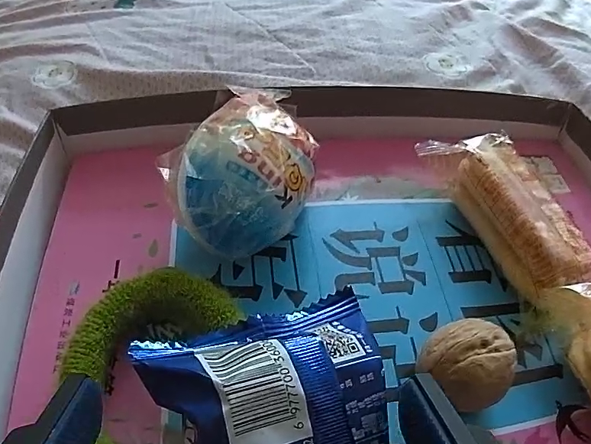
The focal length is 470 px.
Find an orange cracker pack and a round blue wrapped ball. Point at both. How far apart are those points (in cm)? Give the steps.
Orange cracker pack: pixel (514, 211), depth ~ 17.3 cm
Round blue wrapped ball: pixel (243, 184), depth ~ 16.3 cm
Difference across the image ~ 11.1 cm
Depth difference = 17.3 - 16.3 = 1.0 cm
Straight-line distance = sqrt(difference across the image**2 + depth difference**2) = sqrt(11.1**2 + 1.0**2) = 11.1 cm
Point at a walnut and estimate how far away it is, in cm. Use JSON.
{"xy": [466, 362], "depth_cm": 13.2}
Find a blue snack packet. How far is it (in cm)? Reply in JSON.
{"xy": [292, 441], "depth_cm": 11.0}
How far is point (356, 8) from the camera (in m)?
0.354
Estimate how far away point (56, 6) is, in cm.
39.0
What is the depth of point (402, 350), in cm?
16.5
